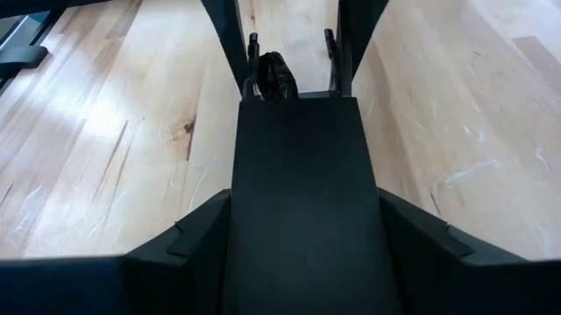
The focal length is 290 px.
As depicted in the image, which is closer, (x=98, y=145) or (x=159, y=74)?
(x=98, y=145)

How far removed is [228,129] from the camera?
0.615 ft

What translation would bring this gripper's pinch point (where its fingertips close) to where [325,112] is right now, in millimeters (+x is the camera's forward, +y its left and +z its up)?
(4, -8, 36)

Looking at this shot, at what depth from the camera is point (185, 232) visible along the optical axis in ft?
0.231

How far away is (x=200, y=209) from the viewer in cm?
8.5

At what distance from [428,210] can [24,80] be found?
34.2 centimetres

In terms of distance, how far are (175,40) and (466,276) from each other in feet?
0.899

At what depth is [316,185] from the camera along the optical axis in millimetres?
96

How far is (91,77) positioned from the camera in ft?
0.810

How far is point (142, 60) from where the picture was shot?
250 mm

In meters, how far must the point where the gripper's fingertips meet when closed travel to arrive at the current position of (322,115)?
0.035

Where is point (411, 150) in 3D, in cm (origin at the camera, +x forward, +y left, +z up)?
(15.7, -7.3, 0.4)

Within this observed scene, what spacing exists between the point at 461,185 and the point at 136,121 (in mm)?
208

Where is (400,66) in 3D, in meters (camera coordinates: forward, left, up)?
(0.192, -0.082, 0.062)

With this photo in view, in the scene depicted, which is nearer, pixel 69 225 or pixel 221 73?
pixel 69 225

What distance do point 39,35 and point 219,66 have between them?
0.235 meters

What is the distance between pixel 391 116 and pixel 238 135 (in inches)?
4.05

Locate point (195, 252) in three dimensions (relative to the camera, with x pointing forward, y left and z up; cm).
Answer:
(6.6, 1.9, -2.2)

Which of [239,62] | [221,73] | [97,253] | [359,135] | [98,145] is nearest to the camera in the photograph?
[359,135]

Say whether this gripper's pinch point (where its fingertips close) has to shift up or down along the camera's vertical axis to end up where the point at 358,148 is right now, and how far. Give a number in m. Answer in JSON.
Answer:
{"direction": "up", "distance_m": 0.022}

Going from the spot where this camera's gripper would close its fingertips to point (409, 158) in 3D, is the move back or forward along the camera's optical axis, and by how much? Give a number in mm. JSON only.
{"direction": "forward", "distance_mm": 45}

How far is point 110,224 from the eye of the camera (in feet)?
0.519

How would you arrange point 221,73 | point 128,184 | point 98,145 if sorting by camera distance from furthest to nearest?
1. point 221,73
2. point 98,145
3. point 128,184

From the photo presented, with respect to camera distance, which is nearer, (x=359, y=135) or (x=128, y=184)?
(x=359, y=135)

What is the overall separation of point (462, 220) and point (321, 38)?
16.4cm

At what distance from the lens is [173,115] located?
0.203 m

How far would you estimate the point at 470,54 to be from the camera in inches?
7.41
